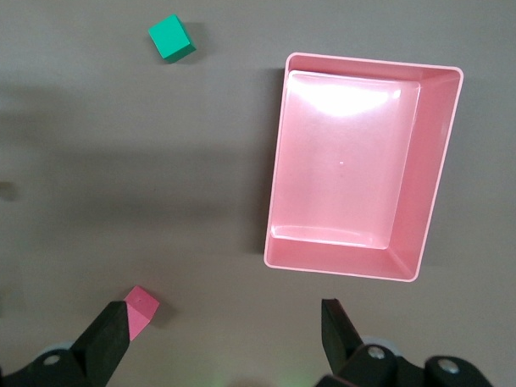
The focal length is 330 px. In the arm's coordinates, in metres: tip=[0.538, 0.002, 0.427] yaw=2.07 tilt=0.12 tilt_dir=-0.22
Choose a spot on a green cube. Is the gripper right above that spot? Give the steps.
Green cube: pixel (172, 40)
Going straight down, the gripper lands at: (257, 168)
Gap right in the image: about -0.126 m
Gap up in the image: about 0.207 m
Image right, in the arm's axes = (cos(yaw), sin(yaw)) = (cos(2.07), sin(2.07)) = (-0.479, 0.878)
Image up, in the arm's axes = (-sin(yaw), cos(yaw)) = (-0.878, -0.479)
Move = gap right * image right + gap up * image up = -0.126 * (-0.479, 0.878) + 0.207 * (-0.878, -0.479) = (-0.121, -0.210) m
New position = tip + move = (0.538, 0.002) + (-0.121, -0.210) = (0.417, -0.208) m
Length of the move = sqrt((-0.121)^2 + (-0.210)^2) = 0.242 m
Lined up (within 0.02 m)? 0.242 >= 0.02, so no
